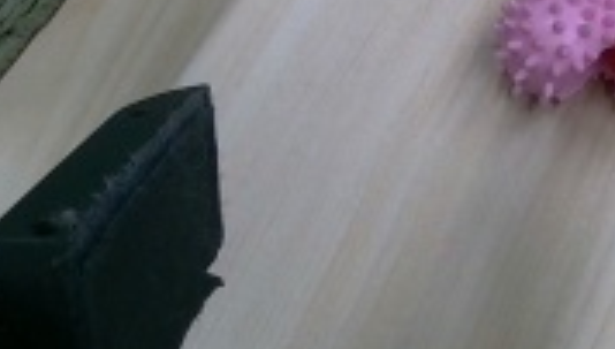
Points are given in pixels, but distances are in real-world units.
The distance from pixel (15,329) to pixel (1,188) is 15 cm.
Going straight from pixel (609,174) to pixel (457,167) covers 4 cm.
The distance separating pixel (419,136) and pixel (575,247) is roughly 5 cm.
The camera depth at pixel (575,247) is 18 cm.
